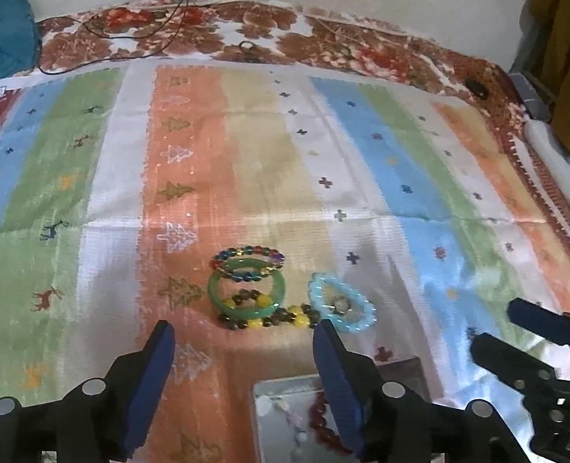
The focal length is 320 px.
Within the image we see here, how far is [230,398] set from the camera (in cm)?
23.7

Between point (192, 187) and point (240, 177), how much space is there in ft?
0.20

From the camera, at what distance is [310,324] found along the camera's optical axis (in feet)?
0.98

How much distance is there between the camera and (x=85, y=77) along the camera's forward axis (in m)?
0.48

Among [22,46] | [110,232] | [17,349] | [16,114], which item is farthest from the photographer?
[22,46]

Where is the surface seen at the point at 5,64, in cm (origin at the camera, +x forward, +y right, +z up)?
(43.0, -60.0, 39.6)

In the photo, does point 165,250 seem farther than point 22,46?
No

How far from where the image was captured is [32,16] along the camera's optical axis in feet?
1.74

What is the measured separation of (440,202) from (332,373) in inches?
17.79

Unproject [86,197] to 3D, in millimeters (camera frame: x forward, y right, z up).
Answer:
(320, -229, 43)

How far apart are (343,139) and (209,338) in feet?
1.22

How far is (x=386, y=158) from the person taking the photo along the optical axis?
0.50 meters

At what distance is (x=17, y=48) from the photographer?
0.45 m

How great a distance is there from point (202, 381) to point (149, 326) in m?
0.07

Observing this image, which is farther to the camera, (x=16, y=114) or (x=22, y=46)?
(x=22, y=46)

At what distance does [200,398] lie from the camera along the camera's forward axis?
229mm

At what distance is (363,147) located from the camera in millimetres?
499

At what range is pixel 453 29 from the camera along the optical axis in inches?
34.10

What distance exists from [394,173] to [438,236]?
0.12m

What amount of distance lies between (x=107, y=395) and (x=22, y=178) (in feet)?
1.35

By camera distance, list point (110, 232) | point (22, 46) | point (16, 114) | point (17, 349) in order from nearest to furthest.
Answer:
point (17, 349) → point (110, 232) → point (16, 114) → point (22, 46)

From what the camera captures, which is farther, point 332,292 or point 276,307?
point 332,292

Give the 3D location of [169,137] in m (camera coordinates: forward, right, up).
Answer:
(0.412, -0.157, 0.134)
